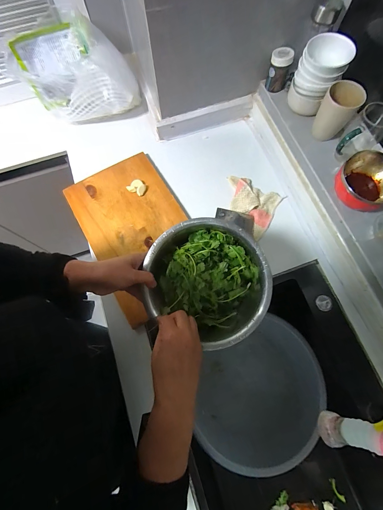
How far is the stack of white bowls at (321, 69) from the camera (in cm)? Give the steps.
Edge pixels: (343, 34), (292, 111)
Actual size ≈ 21.4 cm
Apparent size = √((343 - 292)² + (111 - 34)²) = 92 px
Focal length ≈ 240 px
Distance from the camera = focal length · actual size / apparent size = 240 · 21.4 / 92 = 55.8 cm
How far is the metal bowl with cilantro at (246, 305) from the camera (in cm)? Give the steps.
Edge pixels: (207, 217), (207, 350)
Actual size ≈ 24.1 cm
Apparent size = 350 - 217 = 133 px
Distance from the camera = focal length · actual size / apparent size = 240 · 24.1 / 133 = 43.5 cm
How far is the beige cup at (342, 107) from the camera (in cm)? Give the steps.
Edge pixels: (357, 83), (313, 136)
Actual size ≈ 16.1 cm
Apparent size = √((357 - 313)² + (136 - 83)²) = 69 px
Distance from the camera = focal length · actual size / apparent size = 240 · 16.1 / 69 = 56.0 cm
